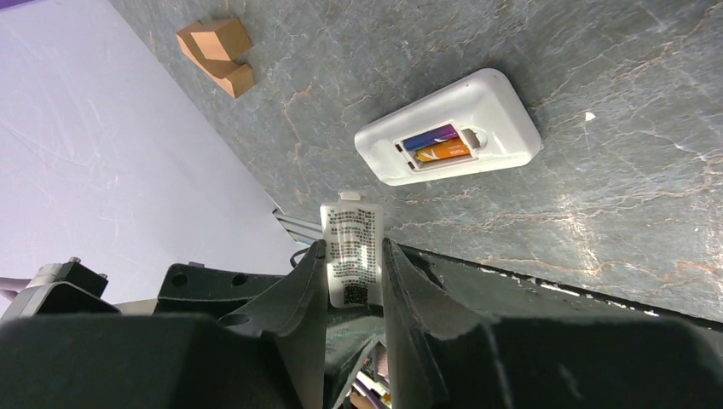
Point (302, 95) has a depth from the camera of 31 cm.
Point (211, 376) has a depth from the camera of 4 cm.
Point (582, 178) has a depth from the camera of 18 cm.
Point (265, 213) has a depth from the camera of 69 cm.
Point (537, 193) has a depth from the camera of 20 cm.
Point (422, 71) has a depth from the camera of 20 cm.
